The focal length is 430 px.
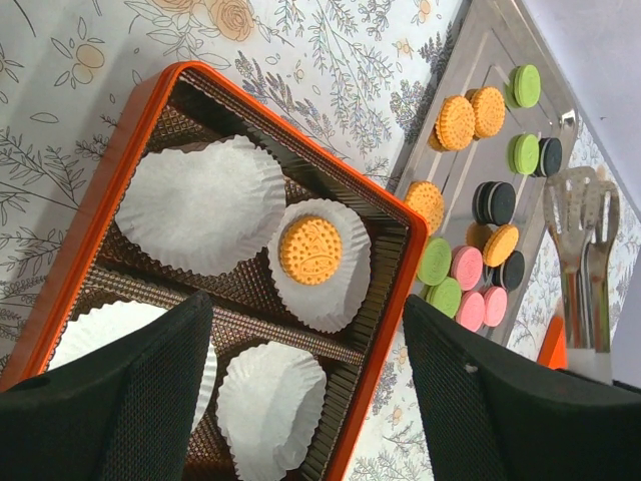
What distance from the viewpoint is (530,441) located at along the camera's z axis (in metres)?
0.064

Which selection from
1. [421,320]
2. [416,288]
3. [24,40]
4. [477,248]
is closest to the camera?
[421,320]

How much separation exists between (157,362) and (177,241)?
0.157 metres

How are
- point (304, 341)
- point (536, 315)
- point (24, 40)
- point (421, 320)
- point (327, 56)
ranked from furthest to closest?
1. point (536, 315)
2. point (327, 56)
3. point (304, 341)
4. point (24, 40)
5. point (421, 320)

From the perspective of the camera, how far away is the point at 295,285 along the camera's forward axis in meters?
0.301

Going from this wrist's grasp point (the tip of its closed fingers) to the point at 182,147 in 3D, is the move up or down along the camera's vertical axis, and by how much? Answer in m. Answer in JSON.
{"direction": "up", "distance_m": 0.069}

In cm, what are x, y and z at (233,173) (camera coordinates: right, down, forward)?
(-5.3, -4.0, 26.1)

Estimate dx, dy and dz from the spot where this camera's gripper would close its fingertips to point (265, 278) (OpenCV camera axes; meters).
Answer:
(-0.032, 0.004, 0.135)

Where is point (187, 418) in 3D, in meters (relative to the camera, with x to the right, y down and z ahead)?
(-0.037, 0.050, 0.119)

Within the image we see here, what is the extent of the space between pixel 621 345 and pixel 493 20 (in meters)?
0.677

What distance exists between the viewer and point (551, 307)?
1.920 ft

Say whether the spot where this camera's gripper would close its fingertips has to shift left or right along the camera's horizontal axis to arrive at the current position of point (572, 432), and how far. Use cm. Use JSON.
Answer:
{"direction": "right", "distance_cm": 3.6}

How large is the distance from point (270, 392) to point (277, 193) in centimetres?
14.0

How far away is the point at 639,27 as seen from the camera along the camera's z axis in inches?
17.95

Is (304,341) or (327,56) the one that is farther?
(327,56)

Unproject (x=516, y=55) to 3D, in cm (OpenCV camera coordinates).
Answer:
(20.7, -19.6, 45.8)

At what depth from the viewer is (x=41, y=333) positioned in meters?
0.173

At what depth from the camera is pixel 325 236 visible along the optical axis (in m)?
0.302

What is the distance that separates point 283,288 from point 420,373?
0.165m

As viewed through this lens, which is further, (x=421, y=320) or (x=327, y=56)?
(x=327, y=56)

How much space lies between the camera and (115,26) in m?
0.222

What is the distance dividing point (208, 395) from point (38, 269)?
0.391ft

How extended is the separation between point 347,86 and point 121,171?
19.1 centimetres

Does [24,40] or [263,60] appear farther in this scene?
[263,60]

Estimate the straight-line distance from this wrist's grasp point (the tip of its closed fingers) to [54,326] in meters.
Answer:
0.109

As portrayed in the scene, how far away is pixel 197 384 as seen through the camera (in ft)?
0.425

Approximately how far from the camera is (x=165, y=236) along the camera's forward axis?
24.0cm
